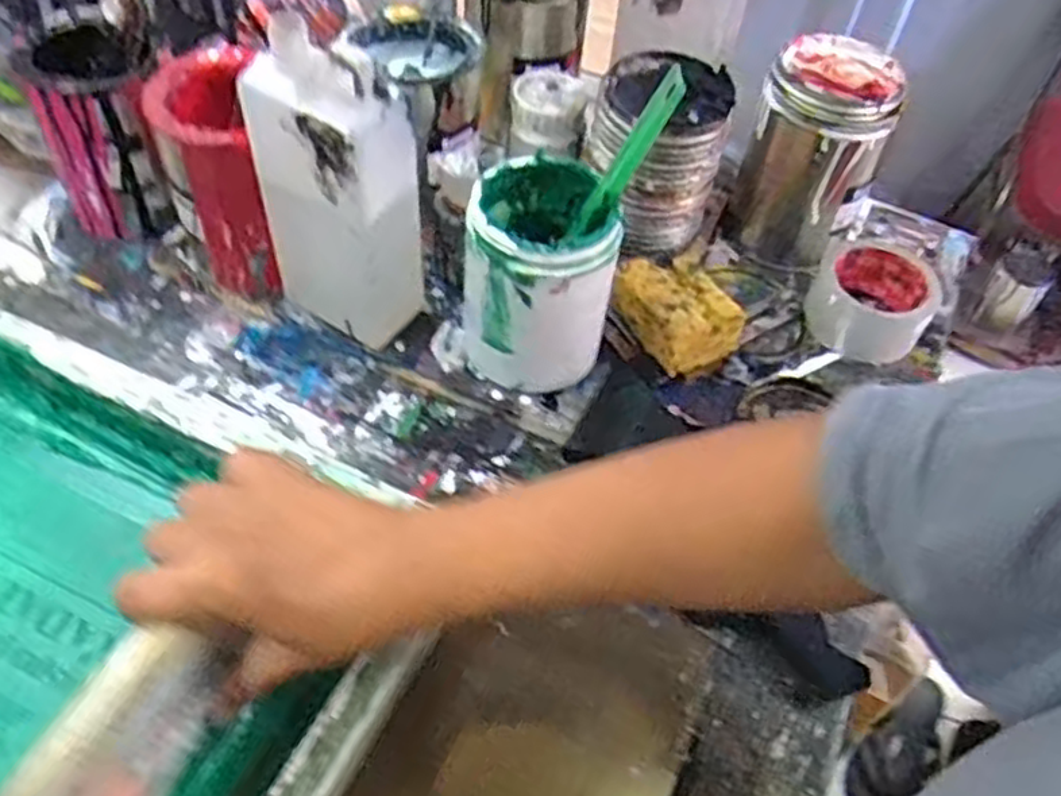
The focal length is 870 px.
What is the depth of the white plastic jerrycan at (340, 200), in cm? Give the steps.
Edges: (296, 12), (374, 351)
Actual span: about 23.9 cm
Apparent span = sqrt((374 - 296)^2 + (351 - 12)^2) = 348 px
Distance from the camera = focal length * actual span / apparent span = 870 * 23.9 / 348 = 59.8 cm
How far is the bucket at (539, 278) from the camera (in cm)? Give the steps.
Edges: (540, 153), (539, 394)
Actual span: about 16.8 cm
Apparent span = sqrt((540 - 539)^2 + (394 - 153)^2) = 241 px
Distance from the camera = focal length * actual span / apparent span = 870 * 16.8 / 241 = 60.6 cm
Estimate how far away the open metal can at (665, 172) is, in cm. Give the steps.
Edges: (657, 51), (657, 256)
Actual span: about 16.3 cm
Apparent span = 256 - 51 = 205 px
Distance from the camera = focal length * actual span / apparent span = 870 * 16.3 / 205 = 69.2 cm
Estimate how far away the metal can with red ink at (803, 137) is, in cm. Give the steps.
Edges: (861, 41), (757, 262)
Actual span: about 20.9 cm
Apparent span = sqrt((861 - 757)^2 + (262 - 41)^2) = 244 px
Distance from the camera = focal length * actual span / apparent span = 870 * 20.9 / 244 = 74.5 cm
